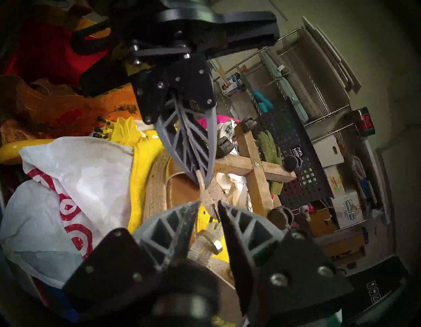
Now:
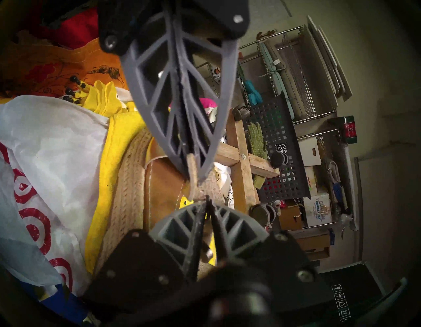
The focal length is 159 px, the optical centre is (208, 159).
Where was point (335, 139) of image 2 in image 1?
[353, 134]
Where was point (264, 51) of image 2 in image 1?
[267, 59]
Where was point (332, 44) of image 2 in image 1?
[332, 39]
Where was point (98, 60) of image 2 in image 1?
[117, 101]
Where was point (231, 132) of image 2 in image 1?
[242, 144]
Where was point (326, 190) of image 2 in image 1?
[353, 188]
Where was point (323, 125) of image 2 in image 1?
[339, 121]
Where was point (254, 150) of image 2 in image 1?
[267, 157]
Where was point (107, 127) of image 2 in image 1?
[133, 155]
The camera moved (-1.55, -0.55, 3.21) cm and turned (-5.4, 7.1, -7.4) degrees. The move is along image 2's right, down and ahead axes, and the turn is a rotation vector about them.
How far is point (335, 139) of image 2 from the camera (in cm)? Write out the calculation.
Match in image 1: (353, 134)
Lens distortion: too large to triangulate
Estimated depth ≈ 182.4 cm
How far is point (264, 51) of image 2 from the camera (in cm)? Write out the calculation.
Match in image 1: (267, 59)
Lens distortion: too large to triangulate
Estimated depth ≈ 197.9 cm
